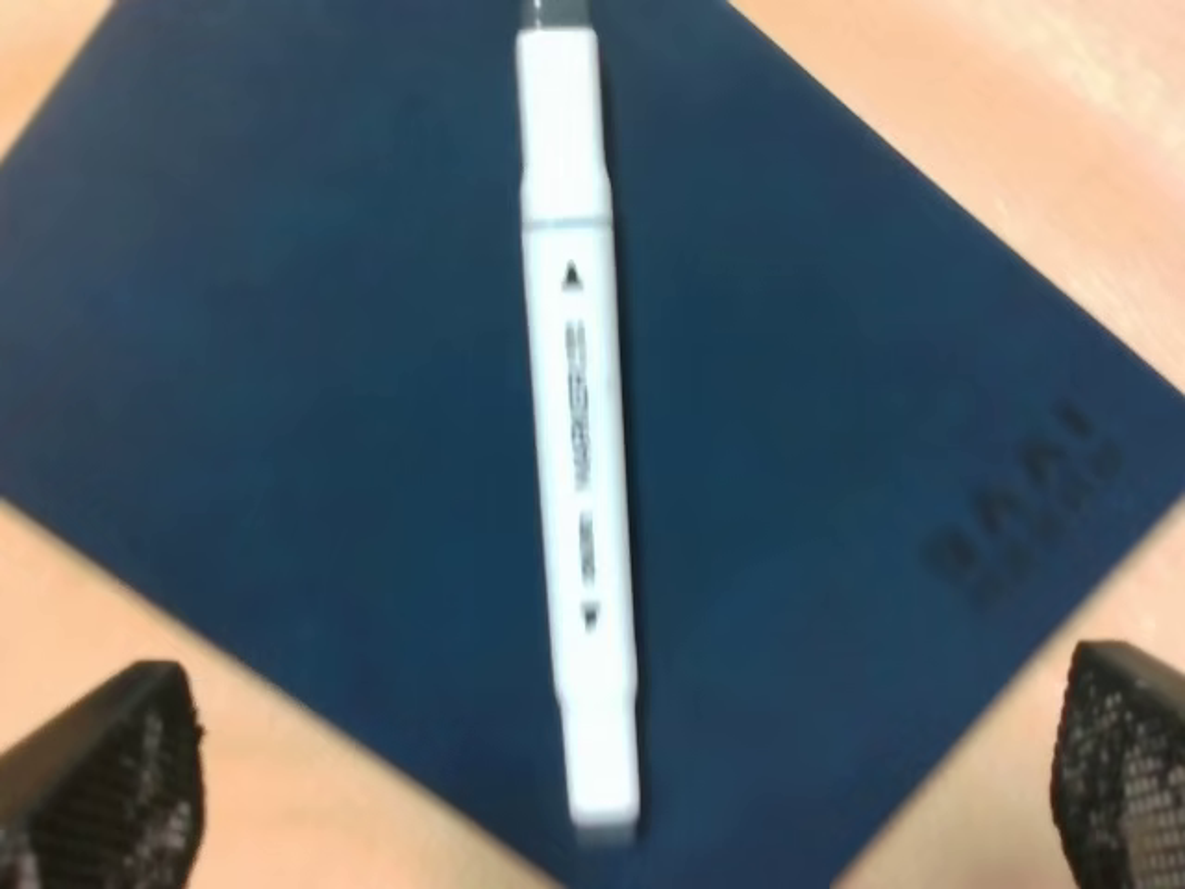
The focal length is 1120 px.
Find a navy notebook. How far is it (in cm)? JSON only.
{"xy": [299, 371], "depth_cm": 20.5}
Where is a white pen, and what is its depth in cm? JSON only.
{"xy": [578, 426], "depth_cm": 19.1}
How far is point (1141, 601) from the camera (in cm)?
23.7
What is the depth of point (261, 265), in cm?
20.1
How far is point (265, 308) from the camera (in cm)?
20.2
